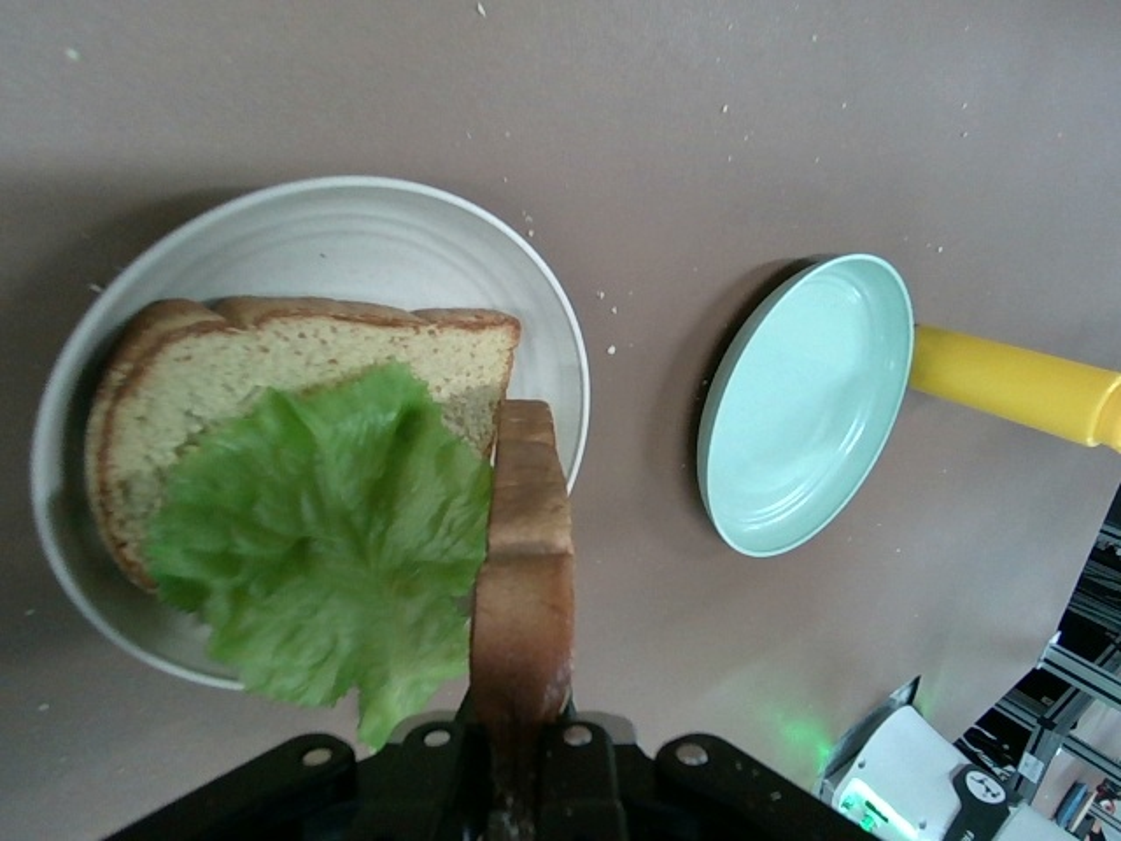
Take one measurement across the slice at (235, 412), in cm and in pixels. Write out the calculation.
Physical size ≈ 14.9 cm
Edge pixels: (86, 473), (489, 310)
Size in the image = √((489 − 86)² + (473 − 310)²) = 435 px
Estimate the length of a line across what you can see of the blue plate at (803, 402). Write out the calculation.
Physical size ≈ 19.7 cm
Edge pixels: (731, 545), (875, 259)
Size in the image = √((875 − 731)² + (545 − 259)²) = 320 px
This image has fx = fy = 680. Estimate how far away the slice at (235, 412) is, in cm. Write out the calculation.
Distance from the camera = focal length × physical size / size in the image = 680 × 14.9 / 435 = 23.3 cm
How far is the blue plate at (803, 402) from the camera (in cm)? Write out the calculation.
Distance from the camera = focal length × physical size / size in the image = 680 × 19.7 / 320 = 41.9 cm
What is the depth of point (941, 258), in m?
0.508
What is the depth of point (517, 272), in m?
0.276
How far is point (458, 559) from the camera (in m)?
0.239
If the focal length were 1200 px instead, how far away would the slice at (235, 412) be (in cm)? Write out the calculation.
Distance from the camera = focal length × physical size / size in the image = 1200 × 14.9 / 435 = 41.1 cm
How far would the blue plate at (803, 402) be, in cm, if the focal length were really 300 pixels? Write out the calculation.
Distance from the camera = focal length × physical size / size in the image = 300 × 19.7 / 320 = 18.5 cm
